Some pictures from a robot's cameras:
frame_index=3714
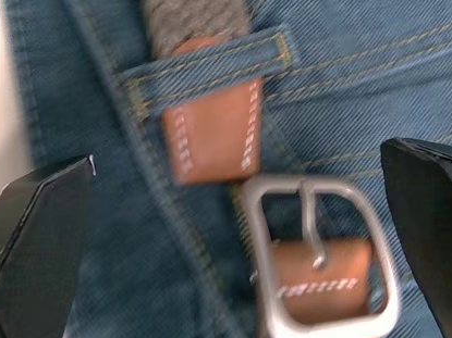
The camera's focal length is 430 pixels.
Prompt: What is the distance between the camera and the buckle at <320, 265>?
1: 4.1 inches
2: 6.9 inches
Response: 1: 4.1 inches

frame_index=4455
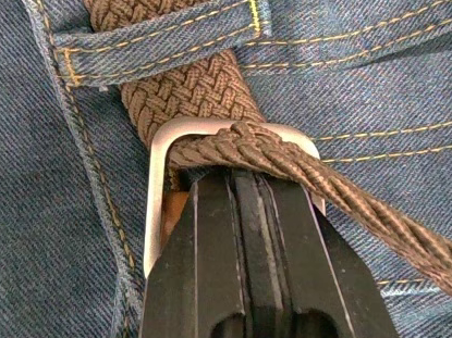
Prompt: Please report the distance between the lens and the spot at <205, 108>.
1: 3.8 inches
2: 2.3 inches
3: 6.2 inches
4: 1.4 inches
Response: 1: 3.8 inches

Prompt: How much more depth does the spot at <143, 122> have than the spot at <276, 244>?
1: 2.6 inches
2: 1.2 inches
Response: 2: 1.2 inches

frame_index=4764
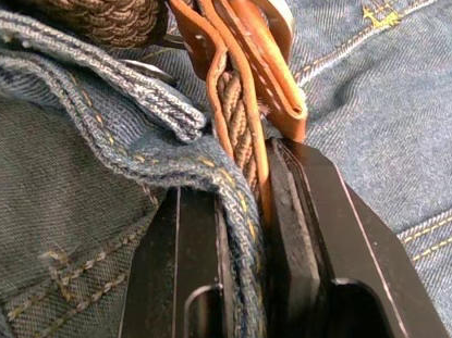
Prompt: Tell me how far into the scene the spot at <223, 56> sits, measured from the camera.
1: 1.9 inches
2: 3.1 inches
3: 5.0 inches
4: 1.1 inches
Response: 2: 3.1 inches

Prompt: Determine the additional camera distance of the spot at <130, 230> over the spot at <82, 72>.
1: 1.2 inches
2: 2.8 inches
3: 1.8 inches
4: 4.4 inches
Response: 1: 1.2 inches

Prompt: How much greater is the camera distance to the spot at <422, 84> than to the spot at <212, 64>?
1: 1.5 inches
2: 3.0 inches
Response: 2: 3.0 inches

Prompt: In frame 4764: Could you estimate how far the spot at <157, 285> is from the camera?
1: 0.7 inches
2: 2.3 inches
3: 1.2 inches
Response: 2: 2.3 inches

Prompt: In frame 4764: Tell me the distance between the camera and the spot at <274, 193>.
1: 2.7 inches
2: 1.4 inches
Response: 1: 2.7 inches

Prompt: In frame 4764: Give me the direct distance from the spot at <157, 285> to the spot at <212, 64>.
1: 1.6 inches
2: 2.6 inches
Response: 1: 1.6 inches

